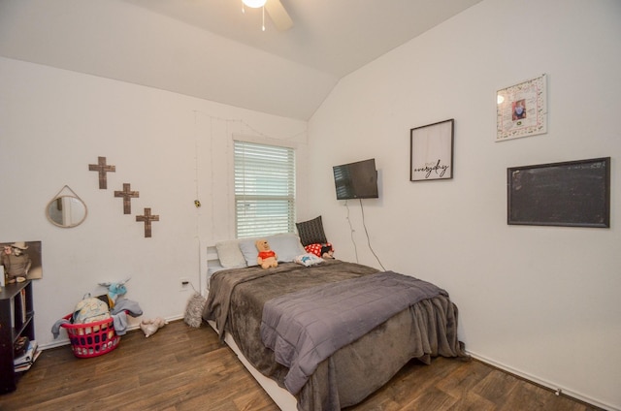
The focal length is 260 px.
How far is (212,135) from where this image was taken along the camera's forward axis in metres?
3.16

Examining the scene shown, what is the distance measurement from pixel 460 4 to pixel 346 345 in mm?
2781

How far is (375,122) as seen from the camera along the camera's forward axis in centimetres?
303

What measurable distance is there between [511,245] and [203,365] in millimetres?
2597

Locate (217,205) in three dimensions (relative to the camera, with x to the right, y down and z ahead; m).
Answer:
(-1.13, 0.01, 3.21)

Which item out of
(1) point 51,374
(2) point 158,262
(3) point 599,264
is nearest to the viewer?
(3) point 599,264

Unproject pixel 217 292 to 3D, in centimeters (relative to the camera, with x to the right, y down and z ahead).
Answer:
(-91, 85, 257)

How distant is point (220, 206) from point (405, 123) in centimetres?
231

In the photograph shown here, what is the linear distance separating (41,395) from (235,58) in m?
3.21

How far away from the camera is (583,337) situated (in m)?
1.70

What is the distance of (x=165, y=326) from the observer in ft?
9.19

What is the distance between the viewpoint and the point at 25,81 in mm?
2258

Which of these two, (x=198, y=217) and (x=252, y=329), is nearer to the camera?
(x=252, y=329)

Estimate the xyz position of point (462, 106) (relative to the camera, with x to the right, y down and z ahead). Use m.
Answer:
(1.31, -0.86, 2.27)

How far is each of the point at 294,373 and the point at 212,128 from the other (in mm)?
2755

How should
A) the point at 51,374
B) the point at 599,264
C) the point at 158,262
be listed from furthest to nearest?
1. the point at 158,262
2. the point at 51,374
3. the point at 599,264

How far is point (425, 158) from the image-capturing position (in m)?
2.53

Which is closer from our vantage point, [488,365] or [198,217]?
[488,365]

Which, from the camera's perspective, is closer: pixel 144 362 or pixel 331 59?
pixel 144 362

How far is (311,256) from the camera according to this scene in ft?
10.1

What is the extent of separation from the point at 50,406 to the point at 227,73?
3.11m

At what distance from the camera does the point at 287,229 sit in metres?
3.88

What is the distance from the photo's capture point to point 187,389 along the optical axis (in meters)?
1.84
